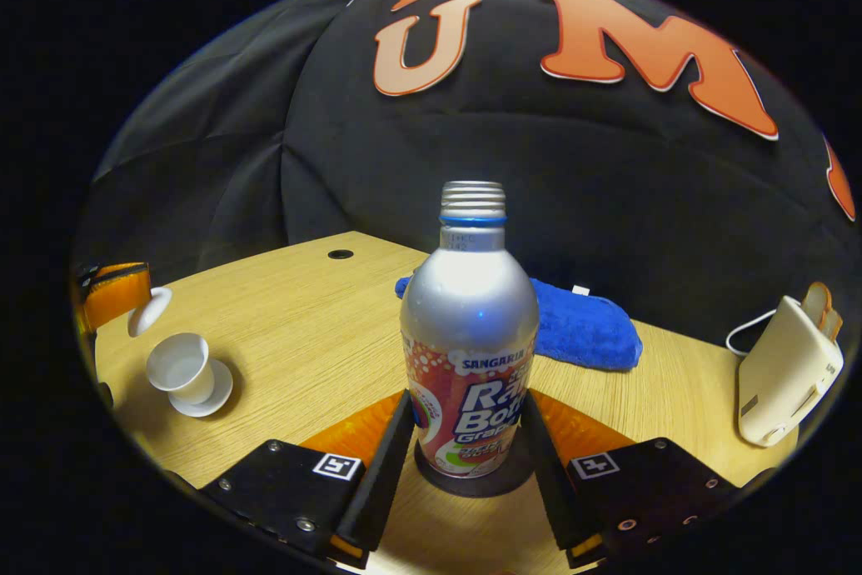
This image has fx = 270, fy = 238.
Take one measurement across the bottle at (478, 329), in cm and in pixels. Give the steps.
Actual size ~ 4.9 cm
Opposite edges: (401, 329), (536, 329)
Size in the image = 536 - 401 = 135 px
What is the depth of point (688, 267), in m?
0.319
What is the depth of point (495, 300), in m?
0.087
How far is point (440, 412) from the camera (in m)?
0.099
